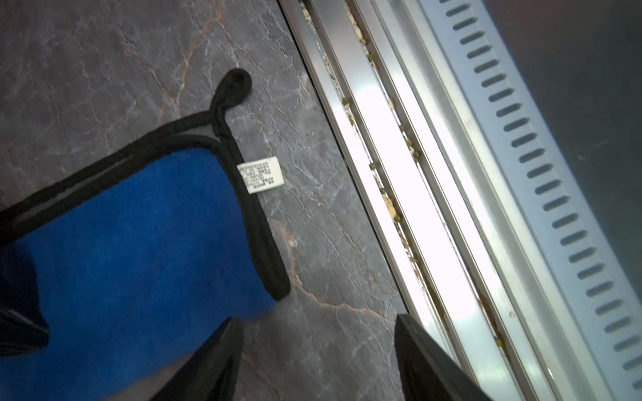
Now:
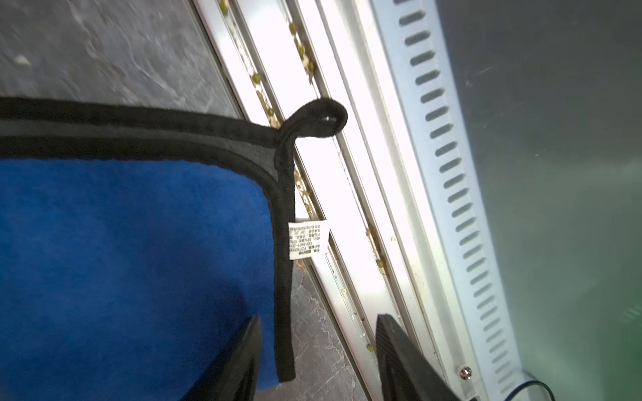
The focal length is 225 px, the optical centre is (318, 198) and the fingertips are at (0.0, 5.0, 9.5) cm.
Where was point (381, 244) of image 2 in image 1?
[496, 319]
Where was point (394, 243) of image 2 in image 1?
[513, 319]
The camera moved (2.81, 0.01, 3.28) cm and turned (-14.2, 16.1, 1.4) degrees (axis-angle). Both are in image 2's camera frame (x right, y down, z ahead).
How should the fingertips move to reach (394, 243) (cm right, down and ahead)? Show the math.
Match in image 1: (513, 319)
Lens distortion: small, but non-square pixels can throw off triangulation
Depth ~ 15.5 cm
Right of the camera ~ 5.2 cm
Down from the camera ~ 2.9 cm
From the fingertips = (right, down, depth) - fingertips = (5.2, 2.9, 15.5) - (0.0, 5.0, 9.5) = (5.2, -2.1, 6.0) cm
Is that point where the fingertips would close? no
